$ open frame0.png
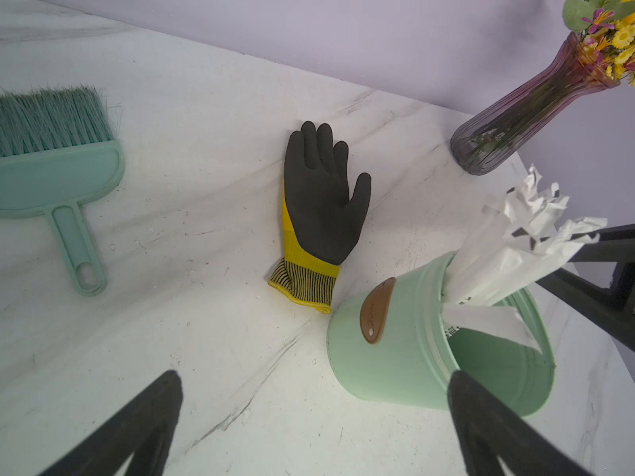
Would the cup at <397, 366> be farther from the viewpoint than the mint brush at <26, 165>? No
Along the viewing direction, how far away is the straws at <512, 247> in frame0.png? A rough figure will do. Around 12 cm
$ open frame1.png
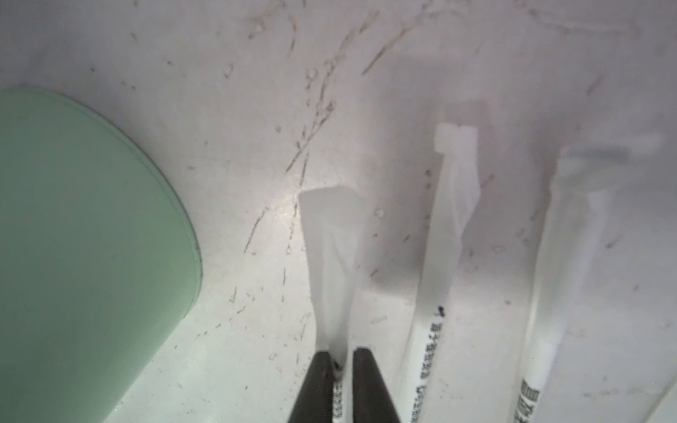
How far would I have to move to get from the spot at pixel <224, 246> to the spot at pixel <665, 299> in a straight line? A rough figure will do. Around 13 cm
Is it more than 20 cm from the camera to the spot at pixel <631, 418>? No
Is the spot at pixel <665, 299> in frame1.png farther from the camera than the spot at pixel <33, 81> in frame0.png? No
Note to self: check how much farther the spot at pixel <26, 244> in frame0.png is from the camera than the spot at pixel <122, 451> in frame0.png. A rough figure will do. Around 15 cm
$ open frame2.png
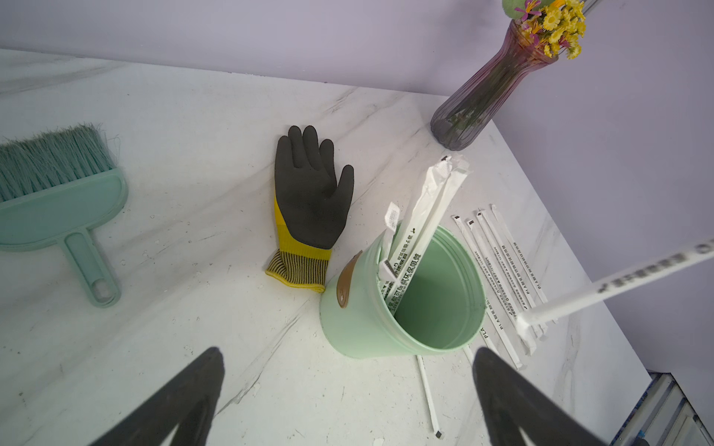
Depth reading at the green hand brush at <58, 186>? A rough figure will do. Around 26 cm
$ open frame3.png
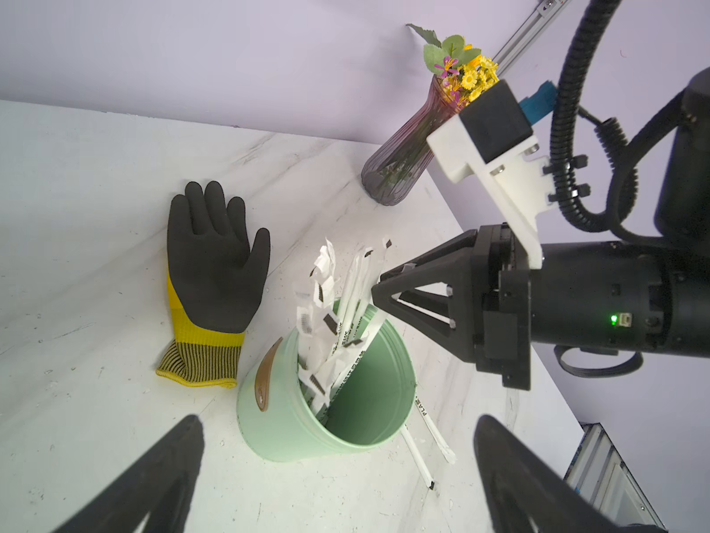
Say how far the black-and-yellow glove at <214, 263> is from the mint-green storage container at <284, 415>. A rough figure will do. Around 20 cm
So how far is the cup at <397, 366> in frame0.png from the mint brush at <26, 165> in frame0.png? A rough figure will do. Around 34 cm
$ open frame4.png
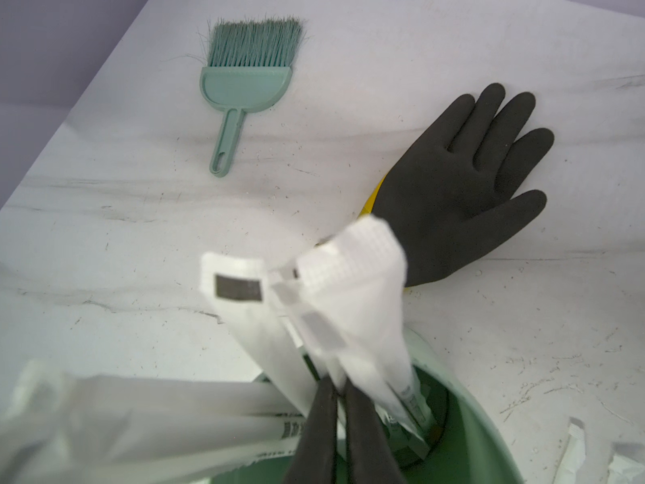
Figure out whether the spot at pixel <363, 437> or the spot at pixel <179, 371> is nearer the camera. The spot at pixel <363, 437>
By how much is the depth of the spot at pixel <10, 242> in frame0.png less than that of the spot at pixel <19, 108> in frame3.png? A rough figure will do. 10 cm
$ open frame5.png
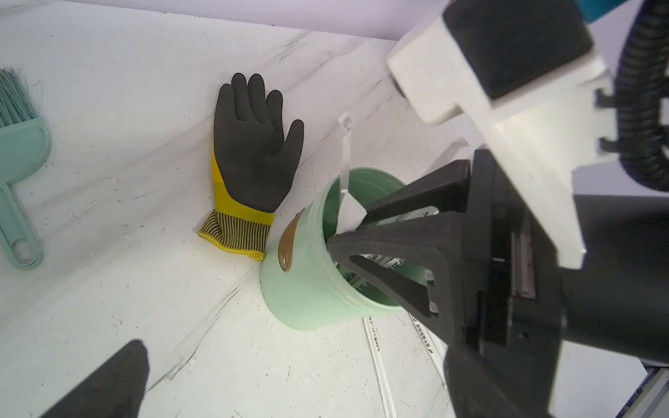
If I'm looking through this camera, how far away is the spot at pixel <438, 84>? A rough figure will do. Around 9 cm
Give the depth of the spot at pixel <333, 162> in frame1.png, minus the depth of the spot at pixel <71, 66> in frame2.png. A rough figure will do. -23 cm
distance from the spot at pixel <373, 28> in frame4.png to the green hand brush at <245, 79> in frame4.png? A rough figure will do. Around 16 cm
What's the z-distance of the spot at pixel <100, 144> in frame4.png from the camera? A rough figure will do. Around 38 cm
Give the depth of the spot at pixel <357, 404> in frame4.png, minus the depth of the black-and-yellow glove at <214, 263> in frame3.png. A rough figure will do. -26 cm
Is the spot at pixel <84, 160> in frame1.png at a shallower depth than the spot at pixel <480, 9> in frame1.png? No
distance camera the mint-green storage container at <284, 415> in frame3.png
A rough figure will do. Around 21 cm
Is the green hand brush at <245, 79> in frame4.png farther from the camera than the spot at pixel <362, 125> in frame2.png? No
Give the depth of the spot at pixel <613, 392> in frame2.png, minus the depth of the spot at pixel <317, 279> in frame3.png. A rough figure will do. 28 cm
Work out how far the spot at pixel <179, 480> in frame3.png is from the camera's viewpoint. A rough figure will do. Around 8 cm
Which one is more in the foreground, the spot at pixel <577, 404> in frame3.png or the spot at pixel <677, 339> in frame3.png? The spot at pixel <677, 339> in frame3.png
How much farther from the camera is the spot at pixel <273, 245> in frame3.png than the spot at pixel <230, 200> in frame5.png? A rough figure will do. 10 cm
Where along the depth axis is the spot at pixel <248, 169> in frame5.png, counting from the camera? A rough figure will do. Around 35 cm
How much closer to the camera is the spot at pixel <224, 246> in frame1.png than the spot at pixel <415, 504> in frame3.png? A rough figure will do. 25 cm
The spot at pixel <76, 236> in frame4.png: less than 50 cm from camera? Yes
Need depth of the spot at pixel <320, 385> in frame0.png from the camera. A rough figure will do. Around 27 cm
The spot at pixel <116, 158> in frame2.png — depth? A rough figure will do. Around 30 cm
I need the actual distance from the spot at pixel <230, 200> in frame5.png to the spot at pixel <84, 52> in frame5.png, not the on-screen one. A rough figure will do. Around 25 cm
